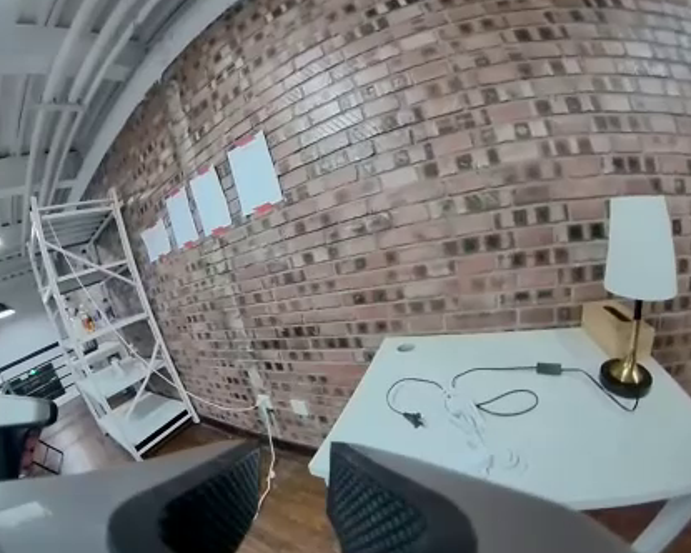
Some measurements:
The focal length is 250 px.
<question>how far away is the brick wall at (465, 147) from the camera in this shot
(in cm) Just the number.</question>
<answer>71.2</answer>
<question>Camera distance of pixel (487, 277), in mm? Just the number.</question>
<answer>763</answer>
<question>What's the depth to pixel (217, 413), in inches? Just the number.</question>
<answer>58.6</answer>
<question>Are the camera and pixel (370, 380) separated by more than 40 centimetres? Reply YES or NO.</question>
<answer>YES</answer>
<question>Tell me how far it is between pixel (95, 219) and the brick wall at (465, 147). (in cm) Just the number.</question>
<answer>232.6</answer>
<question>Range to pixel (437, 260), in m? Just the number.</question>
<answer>0.808</answer>
